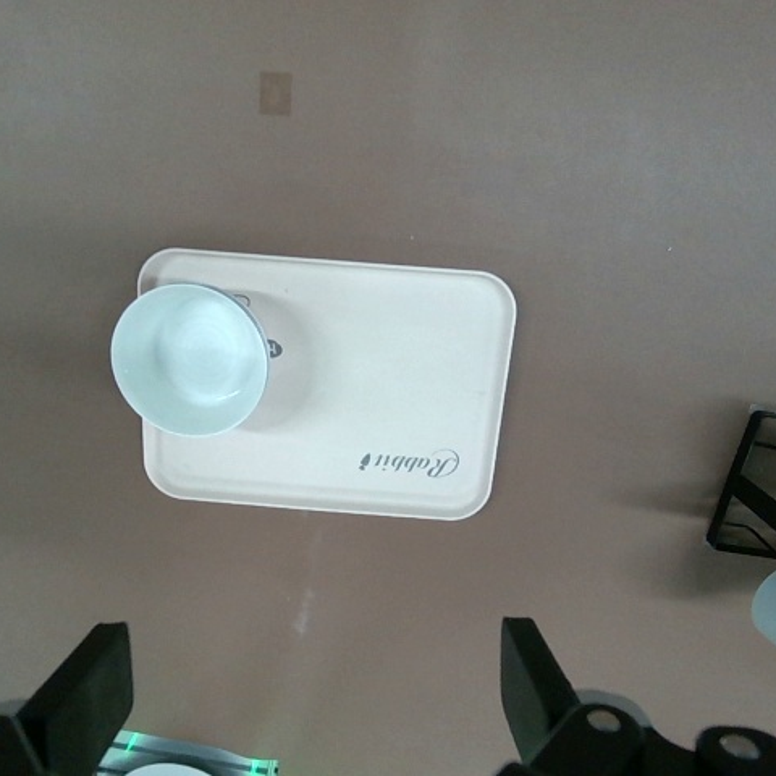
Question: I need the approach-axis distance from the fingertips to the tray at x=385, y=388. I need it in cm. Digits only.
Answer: 37.4

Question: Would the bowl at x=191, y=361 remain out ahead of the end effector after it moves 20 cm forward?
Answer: yes

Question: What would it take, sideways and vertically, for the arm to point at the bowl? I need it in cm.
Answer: left: 12.8, then up: 5.9

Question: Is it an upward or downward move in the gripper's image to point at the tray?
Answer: up

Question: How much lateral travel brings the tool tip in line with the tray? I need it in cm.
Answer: right: 3.2

